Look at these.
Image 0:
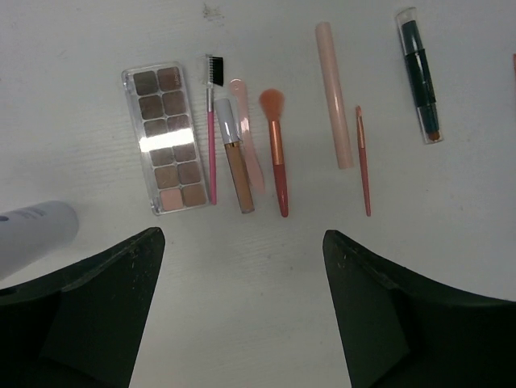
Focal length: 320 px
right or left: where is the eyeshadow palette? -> left
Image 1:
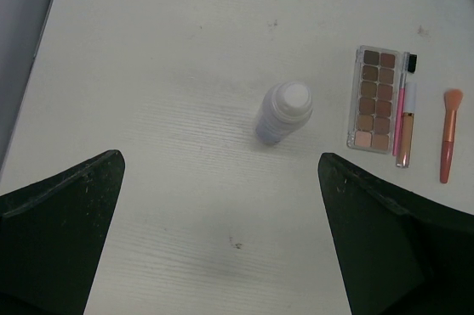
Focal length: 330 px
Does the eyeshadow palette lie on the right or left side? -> right
